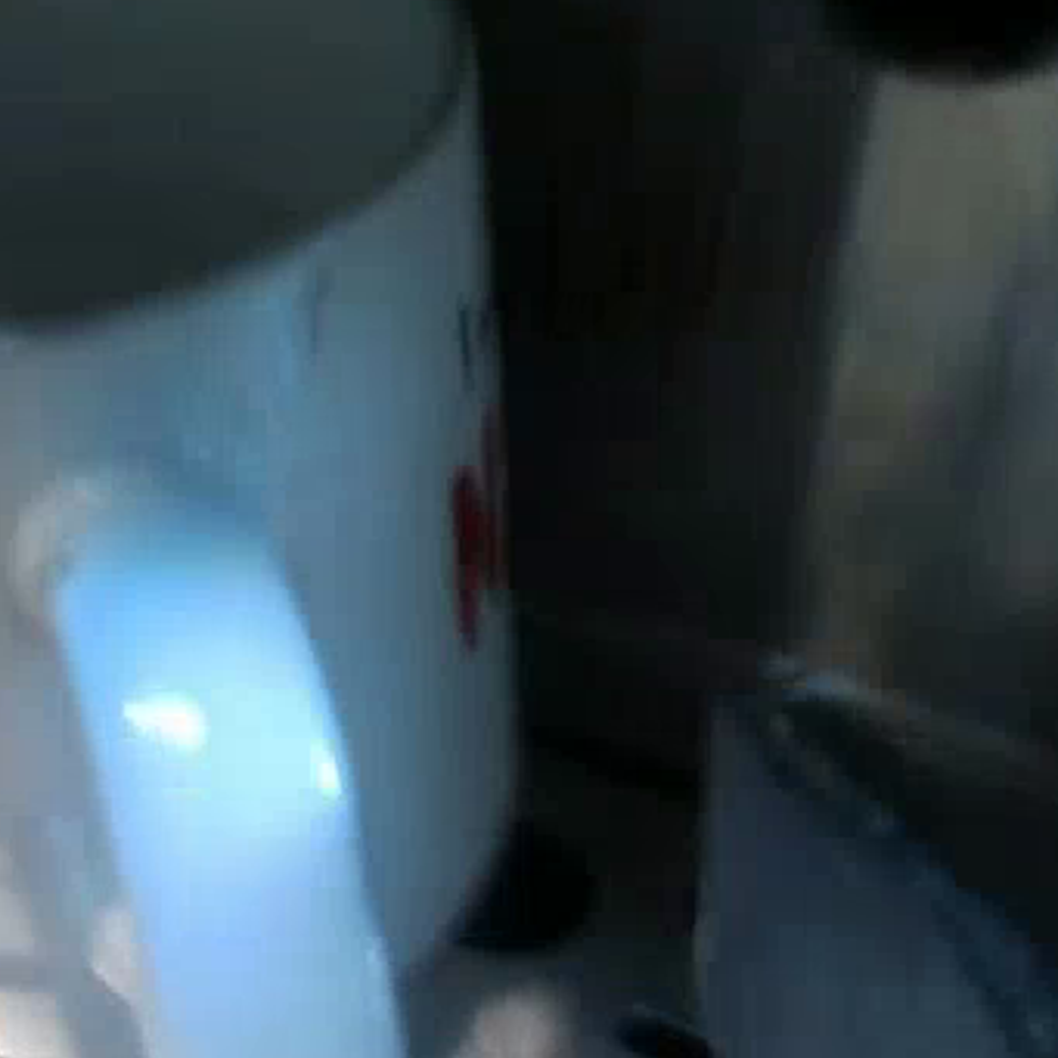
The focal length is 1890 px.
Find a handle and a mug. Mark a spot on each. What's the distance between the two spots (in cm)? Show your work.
Handle: pixel (209, 724), depth ≈ 12.0 cm
Mug: pixel (51, 376), depth ≈ 13.7 cm
Difference in the image plane ≈ 2.6 cm
Depth difference = 13.7 - 12.0 = 1.7 cm
Straight-line distance = √(difference in the image plane² + depth difference²) = √(2.6² + 1.7²) = 3.1 cm
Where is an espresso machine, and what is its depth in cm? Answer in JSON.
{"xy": [857, 671], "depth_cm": 22.0}
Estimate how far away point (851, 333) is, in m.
0.193
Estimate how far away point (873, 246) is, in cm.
18.6
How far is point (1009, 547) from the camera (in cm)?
19.7
